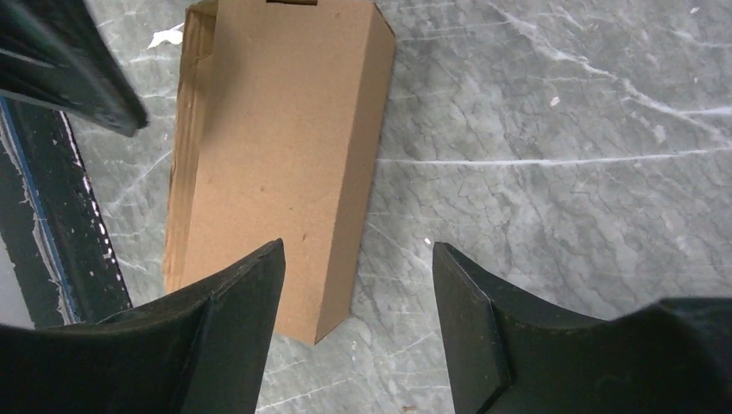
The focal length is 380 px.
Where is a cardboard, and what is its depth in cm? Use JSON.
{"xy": [300, 58], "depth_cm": 19.4}
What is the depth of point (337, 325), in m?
0.255
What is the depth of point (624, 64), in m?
0.197
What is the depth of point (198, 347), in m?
0.076
